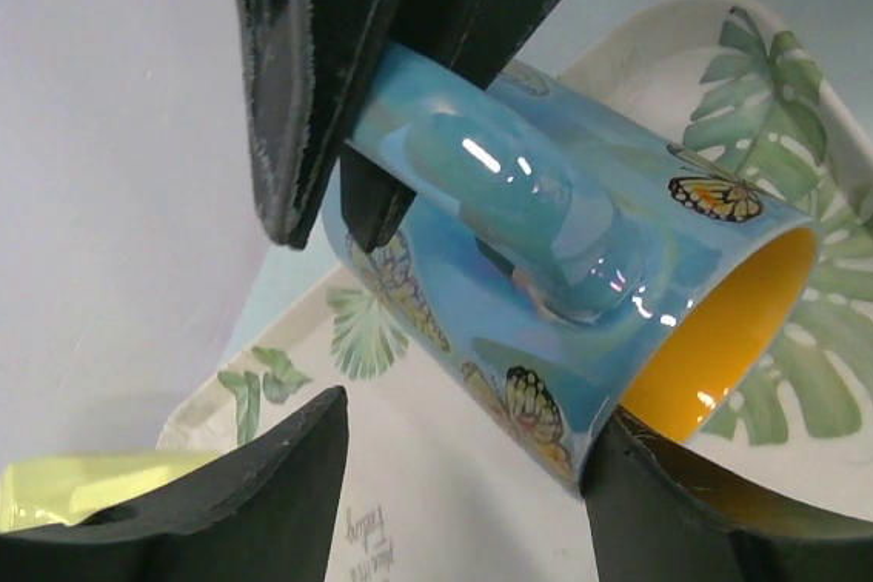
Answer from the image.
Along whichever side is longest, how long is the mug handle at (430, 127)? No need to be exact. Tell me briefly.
Best guess, 53 mm.
